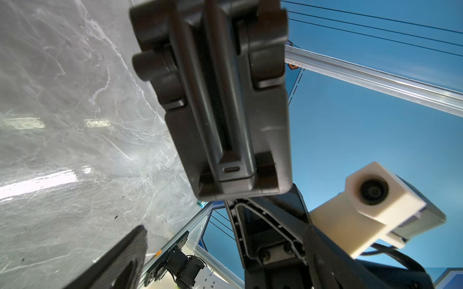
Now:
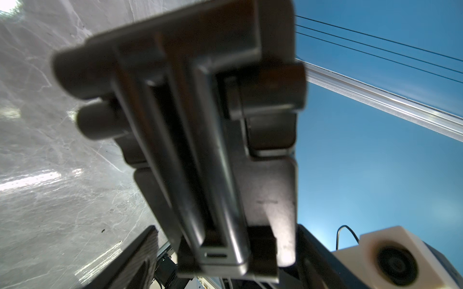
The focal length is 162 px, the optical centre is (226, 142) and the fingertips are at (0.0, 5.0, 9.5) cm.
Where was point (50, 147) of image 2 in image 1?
[66, 131]
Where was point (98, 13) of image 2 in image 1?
[103, 5]
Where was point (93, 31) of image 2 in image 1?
[99, 22]
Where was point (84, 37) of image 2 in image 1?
[92, 27]
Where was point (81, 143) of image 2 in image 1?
[93, 130]
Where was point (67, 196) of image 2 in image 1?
[83, 180]
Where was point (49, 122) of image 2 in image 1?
[65, 108]
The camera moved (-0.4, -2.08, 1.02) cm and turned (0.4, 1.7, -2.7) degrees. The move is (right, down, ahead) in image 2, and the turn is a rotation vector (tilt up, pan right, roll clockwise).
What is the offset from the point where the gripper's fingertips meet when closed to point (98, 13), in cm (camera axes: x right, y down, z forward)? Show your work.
Match in image 1: (103, 5)
Lens distortion: small, but non-square pixels can throw off triangulation
Depth by eye ≈ 13.9 cm
Right of the camera ≈ -11.0 cm
Down from the camera ≈ -10.4 cm
Offset = (right, down, depth) − fingertips = (-11.0, -10.4, 13.9) − (0.0, 5.0, 9.5) = (-11.0, -15.4, 4.4) cm
Between the fingers? no
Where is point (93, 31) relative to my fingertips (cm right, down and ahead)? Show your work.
Match in image 1: (99, 22)
Lens distortion: small, but non-square pixels can throw off triangulation
Depth by eye ≈ 14.1 cm
Right of the camera ≈ -11.5 cm
Down from the camera ≈ -9.1 cm
Offset = (right, down, depth) − fingertips = (-11.5, -9.1, 14.1) − (0.0, 5.0, 9.5) = (-11.5, -14.1, 4.6) cm
Between the fingers? no
